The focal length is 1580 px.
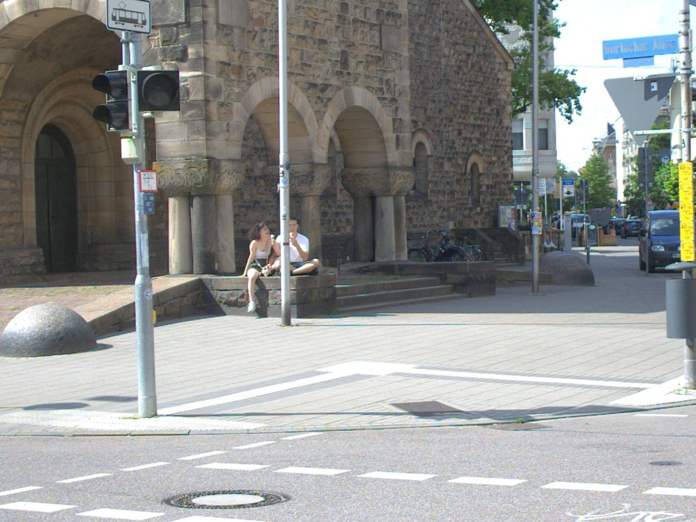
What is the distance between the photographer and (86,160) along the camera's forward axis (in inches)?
1269

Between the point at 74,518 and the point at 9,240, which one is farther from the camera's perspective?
the point at 9,240

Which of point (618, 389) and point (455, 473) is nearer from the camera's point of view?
point (455, 473)

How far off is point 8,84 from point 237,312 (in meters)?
7.09

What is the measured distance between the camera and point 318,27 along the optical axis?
91.2 ft

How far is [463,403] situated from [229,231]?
11282 millimetres

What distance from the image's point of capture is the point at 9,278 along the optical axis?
28736mm

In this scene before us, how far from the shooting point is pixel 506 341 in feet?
66.7

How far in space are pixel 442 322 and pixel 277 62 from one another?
6336mm

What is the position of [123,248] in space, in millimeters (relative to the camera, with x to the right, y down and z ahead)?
(-4555, -258, 32222)

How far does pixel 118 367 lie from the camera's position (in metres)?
18.3

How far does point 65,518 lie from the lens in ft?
29.7

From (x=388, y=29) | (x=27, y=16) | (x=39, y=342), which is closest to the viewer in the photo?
(x=39, y=342)

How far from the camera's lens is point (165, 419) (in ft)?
46.5

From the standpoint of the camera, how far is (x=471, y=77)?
5112cm

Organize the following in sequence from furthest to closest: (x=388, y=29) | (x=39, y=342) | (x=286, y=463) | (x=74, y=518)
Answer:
1. (x=388, y=29)
2. (x=39, y=342)
3. (x=286, y=463)
4. (x=74, y=518)

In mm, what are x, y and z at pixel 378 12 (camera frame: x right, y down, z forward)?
(570, -4650, 29709)

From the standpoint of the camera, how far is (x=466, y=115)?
48.5 meters

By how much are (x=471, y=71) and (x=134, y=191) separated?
21.0m

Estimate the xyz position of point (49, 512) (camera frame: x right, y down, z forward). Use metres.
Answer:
(-1.73, 1.45, 9.22)

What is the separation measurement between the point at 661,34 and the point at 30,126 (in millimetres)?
15948

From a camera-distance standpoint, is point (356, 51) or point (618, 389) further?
point (356, 51)

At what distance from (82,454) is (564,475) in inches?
148
